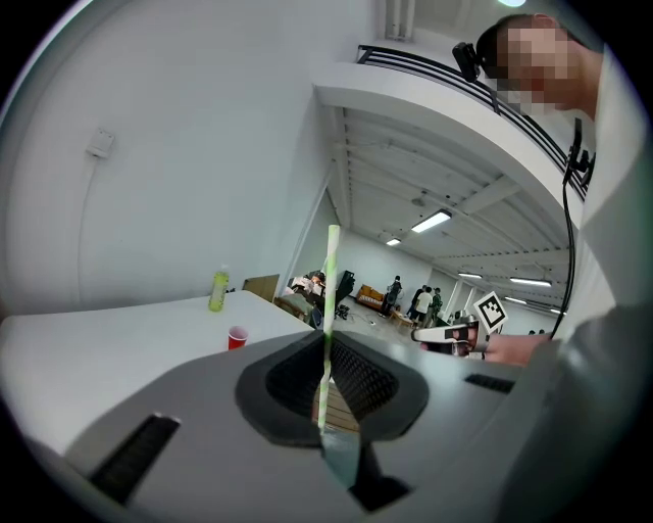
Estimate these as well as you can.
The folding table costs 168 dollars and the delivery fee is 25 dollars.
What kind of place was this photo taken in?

A large white indoor room

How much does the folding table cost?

168 dollars

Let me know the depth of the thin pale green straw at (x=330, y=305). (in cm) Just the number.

11

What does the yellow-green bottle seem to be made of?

It seems to be made of plastic.

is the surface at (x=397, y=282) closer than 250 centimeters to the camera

No.

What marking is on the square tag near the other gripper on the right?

It has a black and white marker pattern, like a blocky code.

